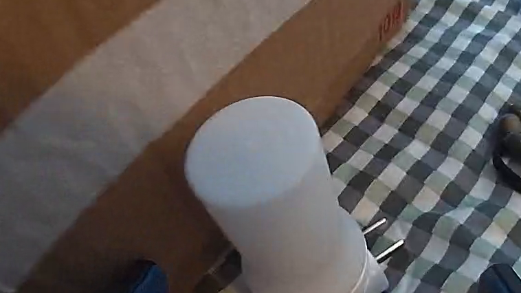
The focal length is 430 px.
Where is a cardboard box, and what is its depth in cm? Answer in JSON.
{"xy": [3, 103], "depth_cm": 5.7}
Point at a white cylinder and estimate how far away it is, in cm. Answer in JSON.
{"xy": [256, 161], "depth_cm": 9.0}
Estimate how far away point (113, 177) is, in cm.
8.8
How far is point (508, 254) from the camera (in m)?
0.158
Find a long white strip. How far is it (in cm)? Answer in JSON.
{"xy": [69, 146], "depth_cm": 7.3}
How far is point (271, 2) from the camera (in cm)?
11.3
